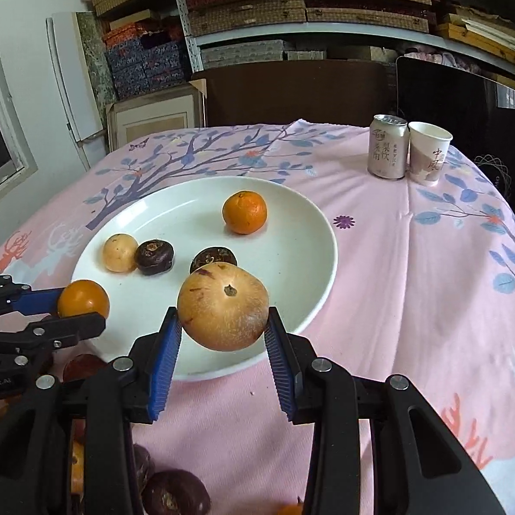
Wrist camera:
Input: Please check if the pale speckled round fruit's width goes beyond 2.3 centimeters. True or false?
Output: true
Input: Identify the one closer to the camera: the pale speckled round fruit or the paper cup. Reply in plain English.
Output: The pale speckled round fruit is in front.
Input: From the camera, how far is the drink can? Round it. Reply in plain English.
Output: About 32 centimeters from the camera.
